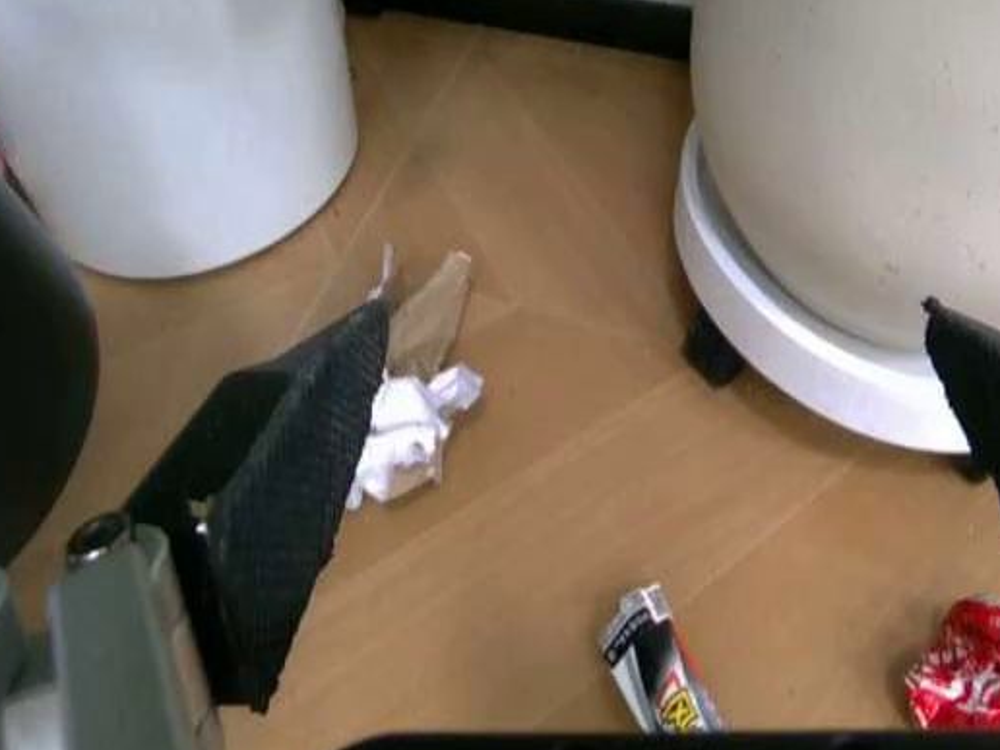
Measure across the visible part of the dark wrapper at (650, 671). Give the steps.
Physical size ≈ 4.9 cm
Endpoints: (617, 687), (686, 655)
Size in the image = √((686 - 617)² + (687 - 655)²) = 76 px
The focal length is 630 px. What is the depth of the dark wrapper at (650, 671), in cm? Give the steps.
Distance = focal length · physical size / size in the image = 630 · 4.9 / 76 = 40.6 cm
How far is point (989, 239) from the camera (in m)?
0.377
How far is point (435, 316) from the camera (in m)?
0.608
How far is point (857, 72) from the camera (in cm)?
36.5
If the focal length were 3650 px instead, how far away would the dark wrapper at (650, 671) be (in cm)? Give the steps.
Distance = focal length · physical size / size in the image = 3650 · 4.9 / 76 = 235.3 cm
